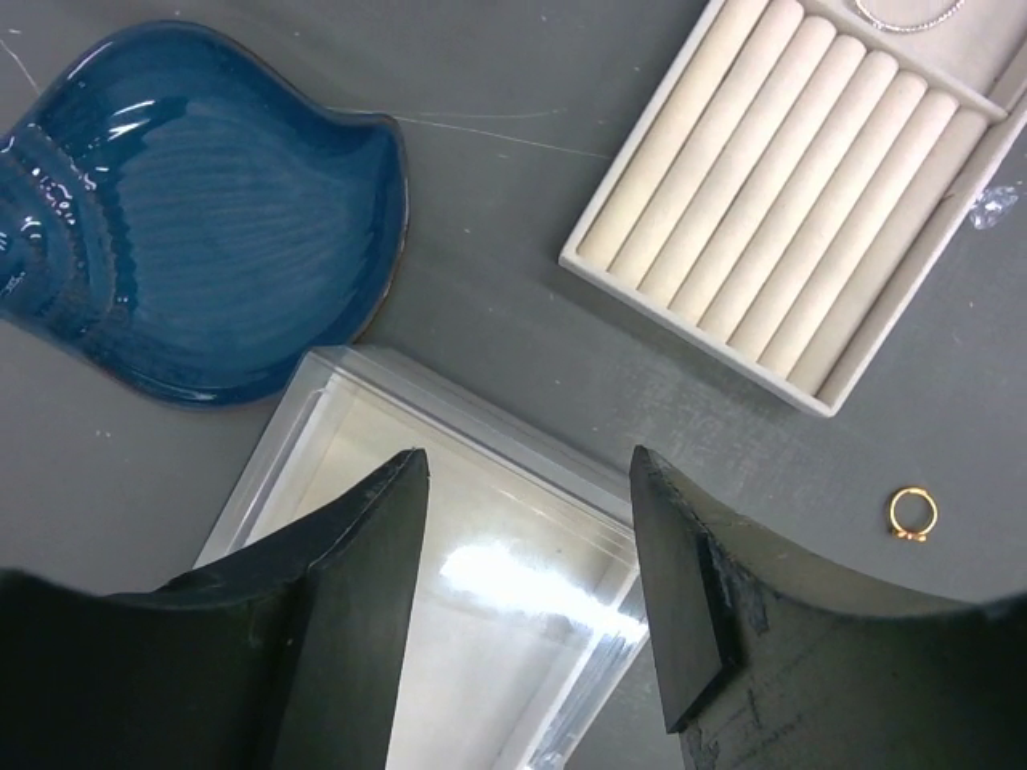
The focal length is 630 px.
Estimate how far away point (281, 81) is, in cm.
25.6
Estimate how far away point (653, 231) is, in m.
0.27
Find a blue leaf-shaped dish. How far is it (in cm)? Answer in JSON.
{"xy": [204, 223], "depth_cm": 28.0}
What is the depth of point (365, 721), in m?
0.10
